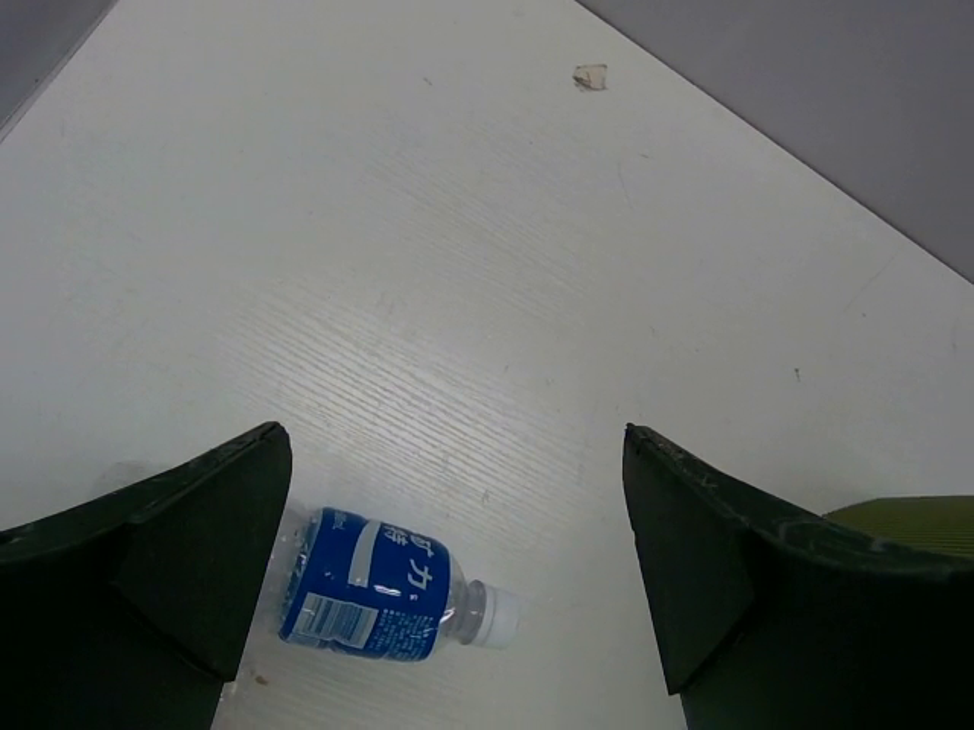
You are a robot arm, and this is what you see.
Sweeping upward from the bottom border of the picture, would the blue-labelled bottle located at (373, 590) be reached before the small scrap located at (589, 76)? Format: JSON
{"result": "yes"}
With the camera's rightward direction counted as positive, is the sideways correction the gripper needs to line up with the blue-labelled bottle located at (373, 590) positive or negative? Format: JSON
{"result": "negative"}
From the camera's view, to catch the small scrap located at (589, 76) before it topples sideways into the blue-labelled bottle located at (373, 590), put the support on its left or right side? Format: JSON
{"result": "left"}
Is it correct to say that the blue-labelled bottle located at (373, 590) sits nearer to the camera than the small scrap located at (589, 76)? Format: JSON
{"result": "yes"}
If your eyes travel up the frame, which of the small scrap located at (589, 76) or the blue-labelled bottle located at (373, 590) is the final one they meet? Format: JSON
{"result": "the small scrap"}
